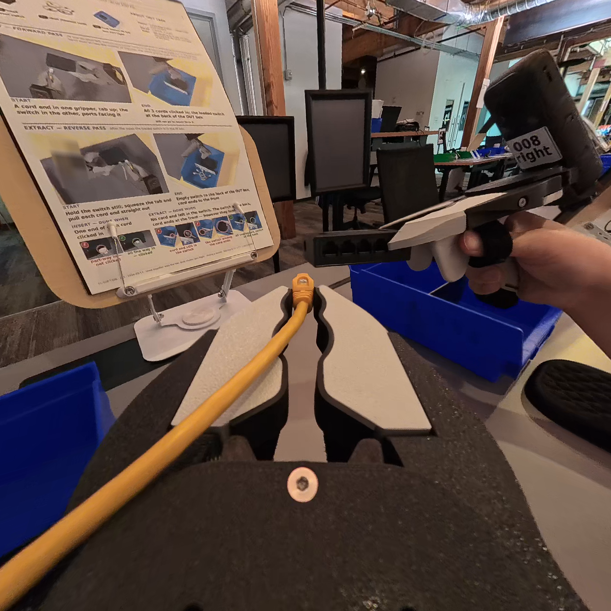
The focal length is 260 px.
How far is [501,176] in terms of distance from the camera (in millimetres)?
4928

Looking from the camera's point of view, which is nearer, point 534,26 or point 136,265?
point 136,265

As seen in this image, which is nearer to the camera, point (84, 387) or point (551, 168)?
point (551, 168)

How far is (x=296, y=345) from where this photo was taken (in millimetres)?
450

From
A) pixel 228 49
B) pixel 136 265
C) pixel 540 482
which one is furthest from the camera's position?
pixel 228 49

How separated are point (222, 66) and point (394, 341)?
15.304 feet

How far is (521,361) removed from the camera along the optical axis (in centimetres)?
31.3

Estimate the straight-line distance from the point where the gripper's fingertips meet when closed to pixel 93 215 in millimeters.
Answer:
348

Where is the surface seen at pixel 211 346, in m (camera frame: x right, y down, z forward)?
(-0.032, 0.014, 0.088)

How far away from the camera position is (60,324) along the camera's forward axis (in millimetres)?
1892

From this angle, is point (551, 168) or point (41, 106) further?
point (41, 106)

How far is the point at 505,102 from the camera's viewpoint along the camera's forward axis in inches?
8.08

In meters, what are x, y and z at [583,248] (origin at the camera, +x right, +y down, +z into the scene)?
(0.206, -0.042, 0.190)

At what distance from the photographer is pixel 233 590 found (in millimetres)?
38

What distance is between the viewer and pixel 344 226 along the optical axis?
10.476 feet

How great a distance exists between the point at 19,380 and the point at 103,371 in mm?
126

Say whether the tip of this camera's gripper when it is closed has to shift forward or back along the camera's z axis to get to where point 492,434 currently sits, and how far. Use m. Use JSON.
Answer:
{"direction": "forward", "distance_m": 0.155}

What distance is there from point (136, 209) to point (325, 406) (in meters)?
0.41

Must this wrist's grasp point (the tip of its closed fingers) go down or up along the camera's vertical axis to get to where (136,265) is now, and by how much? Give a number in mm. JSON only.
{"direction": "up", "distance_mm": 48}

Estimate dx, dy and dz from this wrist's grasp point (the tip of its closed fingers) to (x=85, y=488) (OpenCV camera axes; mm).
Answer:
(-43, 45, -93)

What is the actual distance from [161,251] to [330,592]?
1.369ft

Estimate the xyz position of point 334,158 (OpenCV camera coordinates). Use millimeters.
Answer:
(104, -533, 927)

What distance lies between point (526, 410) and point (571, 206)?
246 mm

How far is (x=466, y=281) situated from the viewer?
51.4 centimetres

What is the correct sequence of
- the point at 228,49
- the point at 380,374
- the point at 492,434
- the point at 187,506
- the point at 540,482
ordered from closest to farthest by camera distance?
1. the point at 187,506
2. the point at 380,374
3. the point at 540,482
4. the point at 492,434
5. the point at 228,49

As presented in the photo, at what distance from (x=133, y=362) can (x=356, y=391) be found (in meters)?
0.47

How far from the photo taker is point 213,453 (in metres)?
0.06
